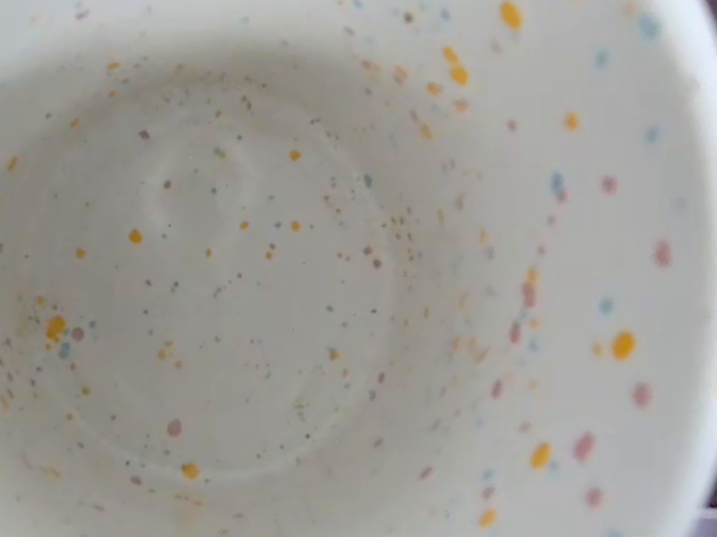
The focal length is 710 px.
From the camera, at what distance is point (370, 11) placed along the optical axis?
0.10 metres

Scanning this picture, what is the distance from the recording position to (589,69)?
75 mm

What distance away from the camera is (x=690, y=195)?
67mm

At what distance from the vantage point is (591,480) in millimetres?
72

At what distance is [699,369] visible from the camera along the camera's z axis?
6.6 centimetres
